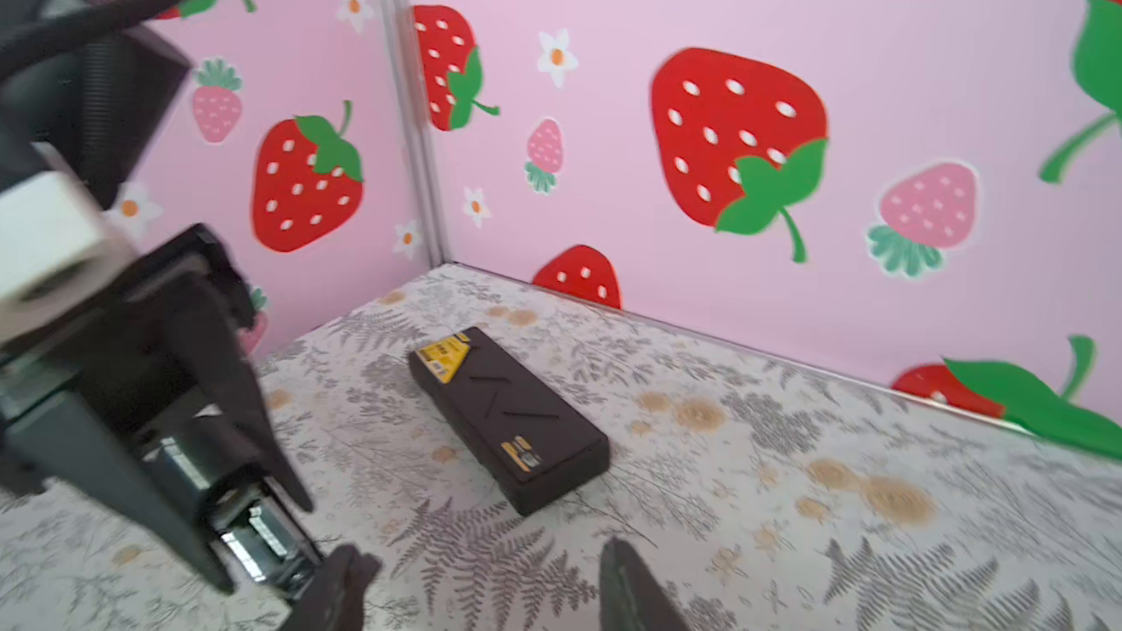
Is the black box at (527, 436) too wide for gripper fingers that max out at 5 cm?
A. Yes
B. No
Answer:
A
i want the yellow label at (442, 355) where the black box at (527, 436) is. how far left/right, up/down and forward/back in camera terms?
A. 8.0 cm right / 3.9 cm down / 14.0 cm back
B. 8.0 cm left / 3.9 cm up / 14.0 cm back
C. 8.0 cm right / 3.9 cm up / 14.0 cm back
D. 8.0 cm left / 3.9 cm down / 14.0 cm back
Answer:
A
